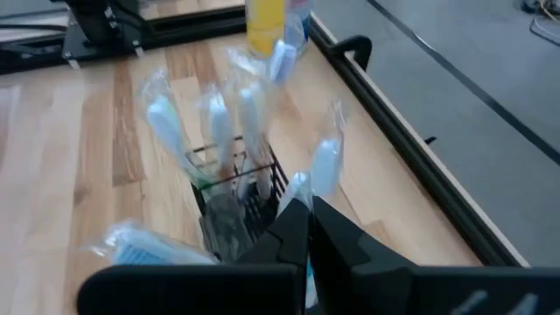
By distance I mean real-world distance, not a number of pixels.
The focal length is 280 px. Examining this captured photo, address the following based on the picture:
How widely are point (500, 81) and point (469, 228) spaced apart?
2.105 metres

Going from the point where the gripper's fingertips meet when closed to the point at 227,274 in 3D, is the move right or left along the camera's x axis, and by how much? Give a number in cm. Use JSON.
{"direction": "left", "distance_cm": 1.7}

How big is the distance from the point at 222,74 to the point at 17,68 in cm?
33.9

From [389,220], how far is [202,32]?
45.8 cm

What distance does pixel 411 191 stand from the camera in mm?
342

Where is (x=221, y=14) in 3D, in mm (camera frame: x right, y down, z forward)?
(-115, -285, 558)

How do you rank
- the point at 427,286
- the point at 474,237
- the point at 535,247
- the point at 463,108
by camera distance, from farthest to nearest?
the point at 463,108, the point at 535,247, the point at 474,237, the point at 427,286

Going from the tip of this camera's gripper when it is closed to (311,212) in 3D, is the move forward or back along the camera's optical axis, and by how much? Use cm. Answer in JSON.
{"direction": "back", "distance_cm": 1.9}

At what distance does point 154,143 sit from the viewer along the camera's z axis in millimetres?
384

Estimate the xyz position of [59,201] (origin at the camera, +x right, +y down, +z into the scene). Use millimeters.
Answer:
(-259, 50, 329)

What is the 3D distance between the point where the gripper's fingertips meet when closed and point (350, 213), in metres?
0.230

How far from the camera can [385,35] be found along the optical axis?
2.208 metres

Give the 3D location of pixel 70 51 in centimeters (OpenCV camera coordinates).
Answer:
(-34.8, -17.9, 46.7)

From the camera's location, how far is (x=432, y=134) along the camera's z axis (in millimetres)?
1593

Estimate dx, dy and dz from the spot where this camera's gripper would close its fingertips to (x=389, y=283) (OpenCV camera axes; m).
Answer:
(0.006, 0.000, -0.067)

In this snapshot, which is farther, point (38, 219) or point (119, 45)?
point (119, 45)

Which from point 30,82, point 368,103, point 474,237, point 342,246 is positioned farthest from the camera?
point 30,82

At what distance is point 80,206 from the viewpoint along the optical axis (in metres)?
0.325

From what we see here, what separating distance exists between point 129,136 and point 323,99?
0.936ft

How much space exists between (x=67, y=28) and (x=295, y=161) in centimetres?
48.7

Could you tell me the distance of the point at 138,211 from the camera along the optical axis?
323 mm

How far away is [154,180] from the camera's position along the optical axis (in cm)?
34.8

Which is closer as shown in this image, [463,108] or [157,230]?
[157,230]

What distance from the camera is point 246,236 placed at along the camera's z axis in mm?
215

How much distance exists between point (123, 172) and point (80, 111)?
149mm

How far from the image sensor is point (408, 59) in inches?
79.67

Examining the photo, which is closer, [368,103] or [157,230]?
[157,230]
